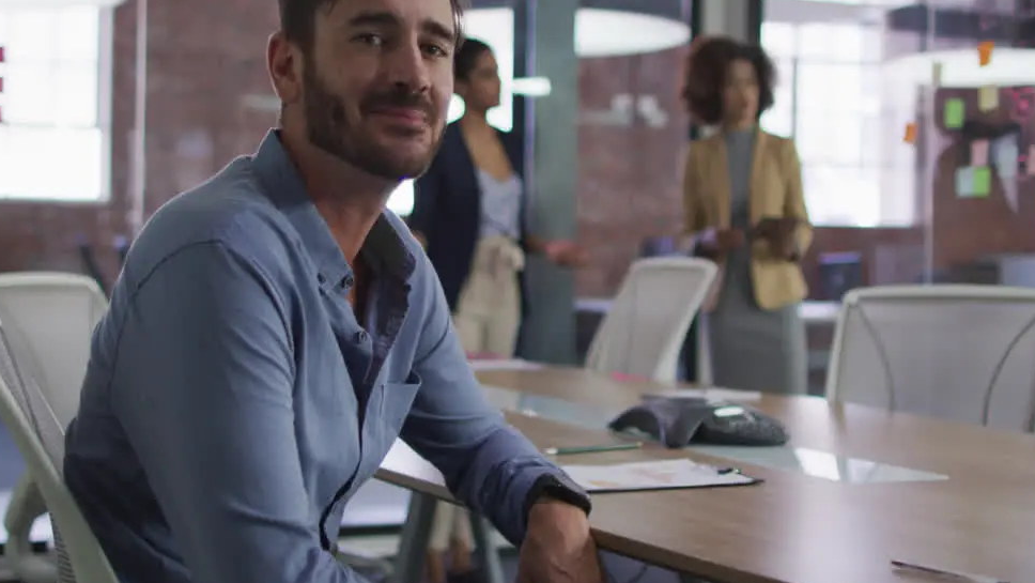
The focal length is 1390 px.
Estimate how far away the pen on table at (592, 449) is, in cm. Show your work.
Edges: (544, 452), (641, 445)
True span ≈ 15.2 cm
Span in pixels = √((641 − 544)² + (452 − 445)²) = 97 px
Depth = focal length × true span ÷ span in pixels = 1390 × 15.2 ÷ 97 = 217.8 cm
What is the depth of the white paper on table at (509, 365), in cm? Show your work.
Edges: (470, 365), (539, 363)
True span ≈ 18.8 cm
Span in pixels = √((539 − 470)² + (365 − 363)²) = 69 px
Depth = focal length × true span ÷ span in pixels = 1390 × 18.8 ÷ 69 = 378.7 cm
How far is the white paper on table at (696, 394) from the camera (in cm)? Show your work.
Edges: (648, 392), (760, 399)
True span ≈ 23.5 cm
Span in pixels = √((760 − 648)² + (399 − 392)²) = 112 px
Depth = focal length × true span ÷ span in pixels = 1390 × 23.5 ÷ 112 = 291.7 cm
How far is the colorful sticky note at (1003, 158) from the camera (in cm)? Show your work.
Edges: (1005, 134), (1007, 178)
True span ≈ 14.6 cm
Span in pixels = √((1007 − 1005)² + (178 − 134)²) = 44 px
Depth = focal length × true span ÷ span in pixels = 1390 × 14.6 ÷ 44 = 461.2 cm
